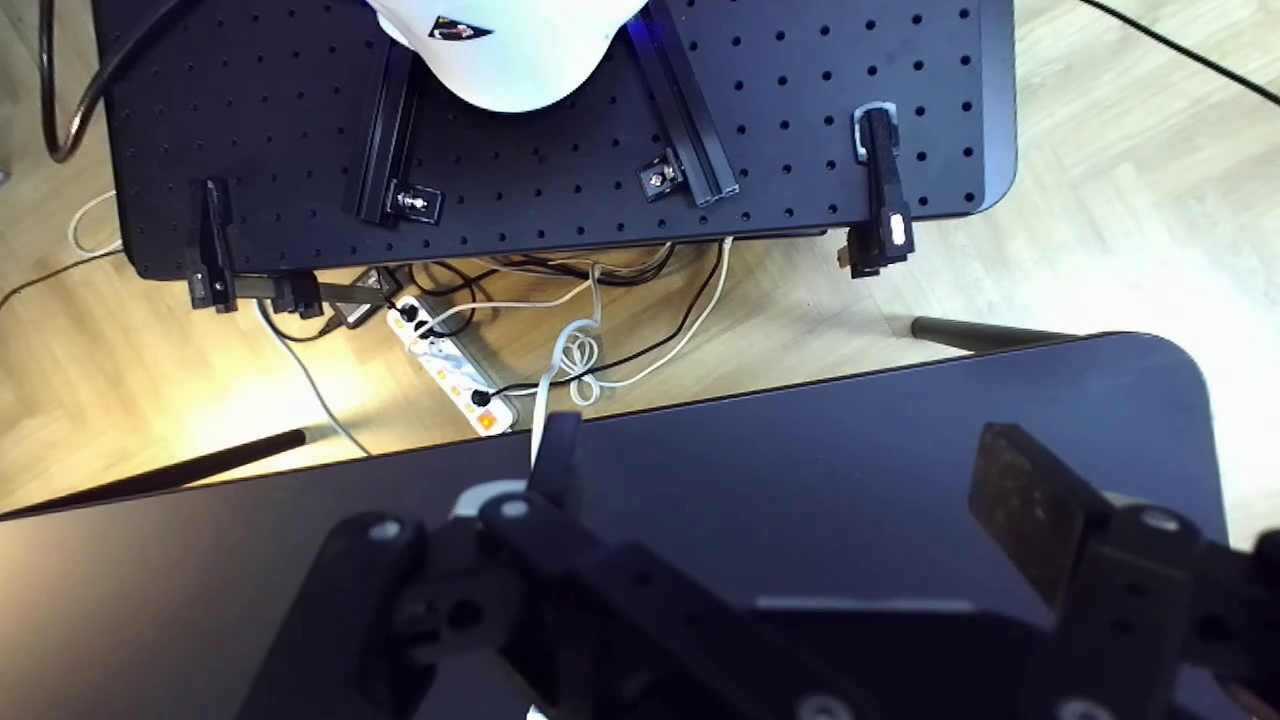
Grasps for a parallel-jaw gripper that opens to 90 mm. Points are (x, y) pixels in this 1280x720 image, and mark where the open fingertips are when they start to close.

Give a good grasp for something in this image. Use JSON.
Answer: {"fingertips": [[180, 285], [258, 275]]}

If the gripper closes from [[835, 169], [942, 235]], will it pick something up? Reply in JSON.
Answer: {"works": true}

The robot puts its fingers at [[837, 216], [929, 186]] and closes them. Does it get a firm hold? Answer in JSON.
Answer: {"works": true}

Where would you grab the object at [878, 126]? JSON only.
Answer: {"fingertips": [[853, 191], [913, 180]]}

